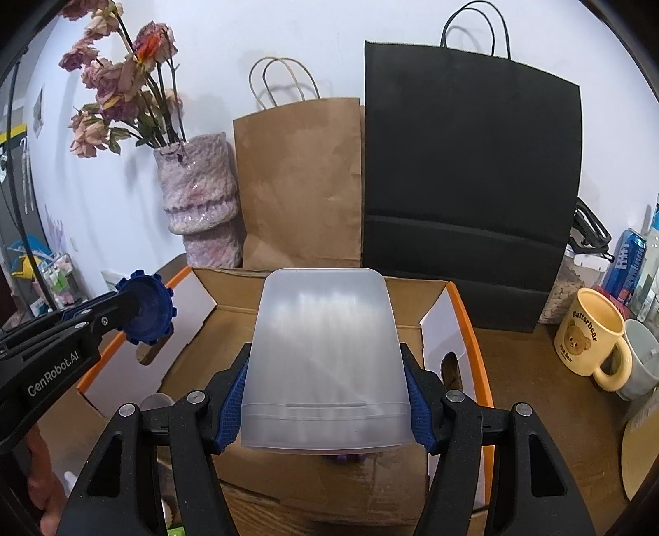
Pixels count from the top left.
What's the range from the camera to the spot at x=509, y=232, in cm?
about 21.6 centimeters

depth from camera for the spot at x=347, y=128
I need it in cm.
about 26.6 centimeters

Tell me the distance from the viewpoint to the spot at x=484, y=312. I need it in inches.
about 10.6 inches

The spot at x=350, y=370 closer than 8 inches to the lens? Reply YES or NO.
YES

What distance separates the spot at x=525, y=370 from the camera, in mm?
about 209 millimeters

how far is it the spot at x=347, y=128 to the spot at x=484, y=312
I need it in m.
about 0.281 meters

